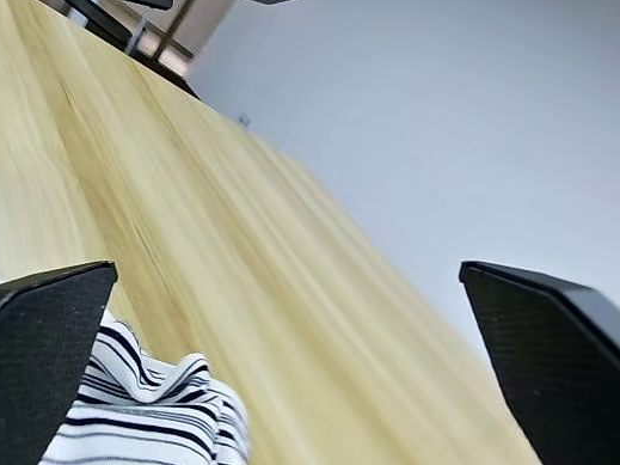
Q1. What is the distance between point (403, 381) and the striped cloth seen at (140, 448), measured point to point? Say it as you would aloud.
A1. thirty-six centimetres

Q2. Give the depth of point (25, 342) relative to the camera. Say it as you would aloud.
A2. six centimetres

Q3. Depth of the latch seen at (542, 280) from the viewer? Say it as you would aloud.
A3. can't see any latch

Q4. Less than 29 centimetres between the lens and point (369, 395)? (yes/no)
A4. no

